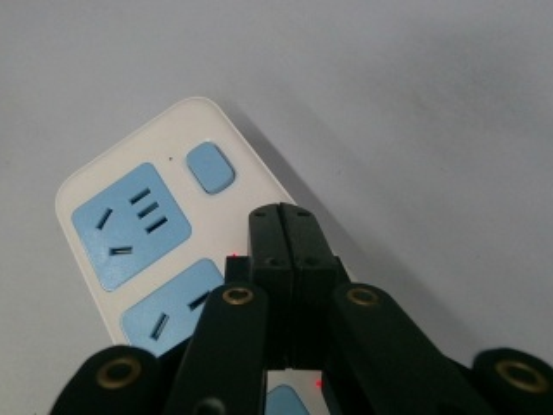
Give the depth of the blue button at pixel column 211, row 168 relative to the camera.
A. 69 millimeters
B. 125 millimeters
B. 125 millimeters
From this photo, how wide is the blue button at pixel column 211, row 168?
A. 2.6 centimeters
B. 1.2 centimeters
B. 1.2 centimeters
